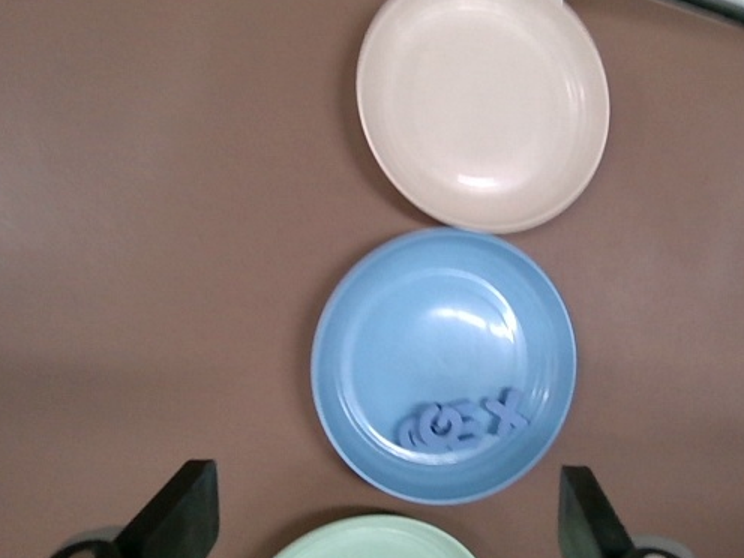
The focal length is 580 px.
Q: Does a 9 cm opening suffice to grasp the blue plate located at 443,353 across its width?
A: No.
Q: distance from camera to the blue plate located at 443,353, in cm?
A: 43.8
